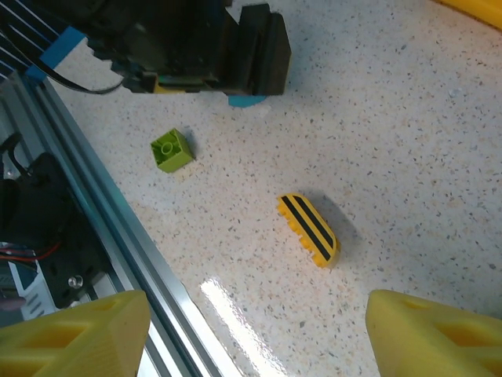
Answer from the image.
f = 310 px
[request] From fingertips to the green brick, what's the distance? Report lengths in meters. Just the number.
[reply] 0.250
